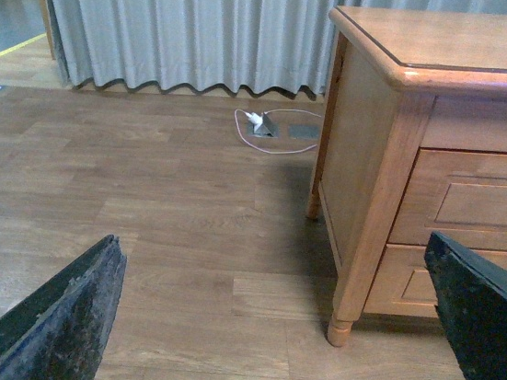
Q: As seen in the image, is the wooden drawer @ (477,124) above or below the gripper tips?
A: Above.
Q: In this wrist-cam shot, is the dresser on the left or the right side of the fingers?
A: Right.
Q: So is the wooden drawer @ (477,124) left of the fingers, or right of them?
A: Right.
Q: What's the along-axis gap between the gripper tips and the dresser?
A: 12.0 in.
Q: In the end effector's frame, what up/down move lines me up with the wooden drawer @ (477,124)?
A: 3.4 in down.
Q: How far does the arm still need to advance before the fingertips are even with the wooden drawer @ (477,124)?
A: 11.8 in.
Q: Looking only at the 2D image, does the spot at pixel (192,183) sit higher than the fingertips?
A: Yes.
